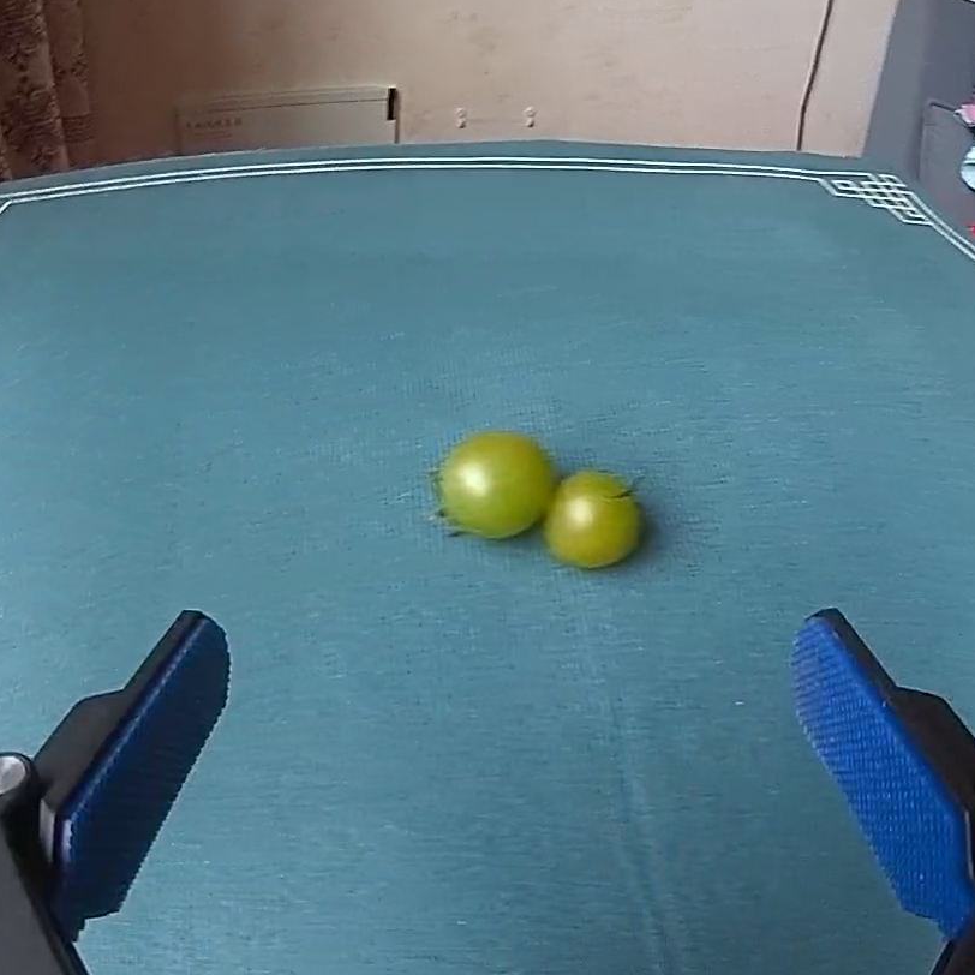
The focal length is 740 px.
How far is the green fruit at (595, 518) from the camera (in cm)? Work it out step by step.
Physical span: about 2.9 cm
Edge pixels: (580, 566), (610, 475)
Span in the image = sqrt((610 - 580)^2 + (566 - 475)^2) = 96 px
Distance from the camera = focal length * physical span / span in the image = 740 * 2.9 / 96 = 22.4 cm
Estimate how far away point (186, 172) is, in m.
0.414
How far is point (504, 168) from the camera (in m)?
0.443
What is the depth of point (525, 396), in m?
0.287
